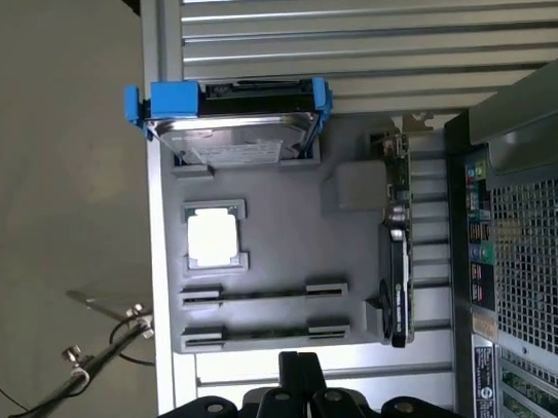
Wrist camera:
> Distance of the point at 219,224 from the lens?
Approx. 35.6cm
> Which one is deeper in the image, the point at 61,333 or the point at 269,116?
The point at 61,333
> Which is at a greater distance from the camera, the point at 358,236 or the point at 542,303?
The point at 358,236
